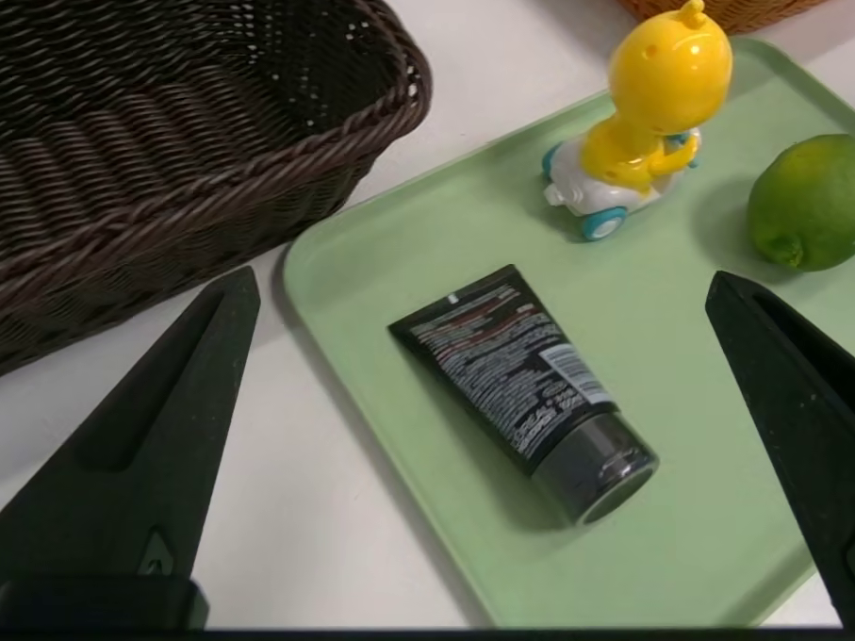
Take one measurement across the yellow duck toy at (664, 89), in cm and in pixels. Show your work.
True size ≈ 10.9 cm
Opposite edges: (580, 216), (711, 19)
Apparent size = √((711 - 580)² + (216 - 19)²) = 237 px
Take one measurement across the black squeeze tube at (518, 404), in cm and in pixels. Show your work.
True size ≈ 5.3 cm
Opposite edges: (485, 429), (580, 359)
Apparent size = √((580 - 485)² + (429 - 359)²) = 118 px
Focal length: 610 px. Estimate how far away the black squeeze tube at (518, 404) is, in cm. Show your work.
Distance from the camera = focal length · true size / apparent size = 610 · 5.3 / 118 = 27.4 cm
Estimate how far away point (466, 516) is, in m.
0.271
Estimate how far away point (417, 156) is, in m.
0.372
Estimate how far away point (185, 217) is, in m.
0.222
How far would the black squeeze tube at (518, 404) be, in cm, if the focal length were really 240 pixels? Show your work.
Distance from the camera = focal length · true size / apparent size = 240 · 5.3 / 118 = 10.8 cm
